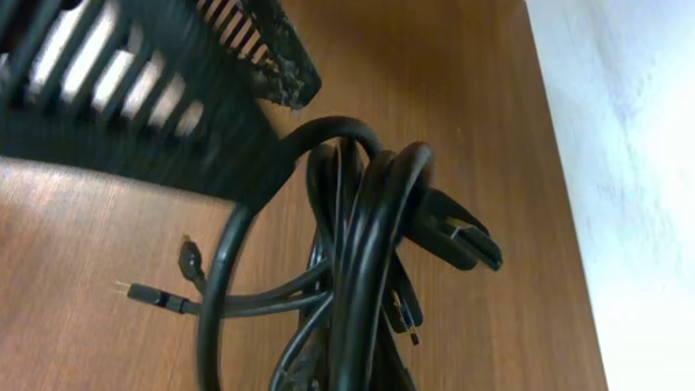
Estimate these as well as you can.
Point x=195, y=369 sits 42.3cm from the camera.
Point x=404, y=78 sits 67.9cm from the camera.
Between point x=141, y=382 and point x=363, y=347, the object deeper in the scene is point x=141, y=382.
